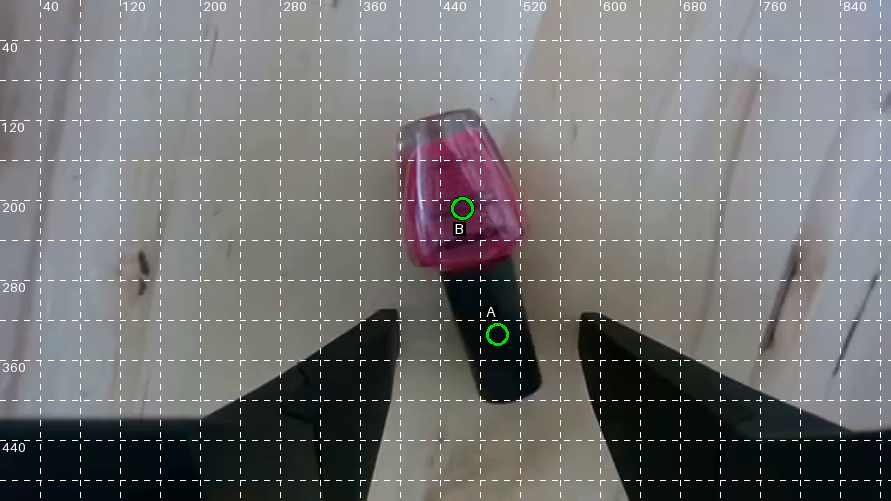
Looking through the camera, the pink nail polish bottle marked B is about 3.5in away.
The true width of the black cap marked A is 0.6in.
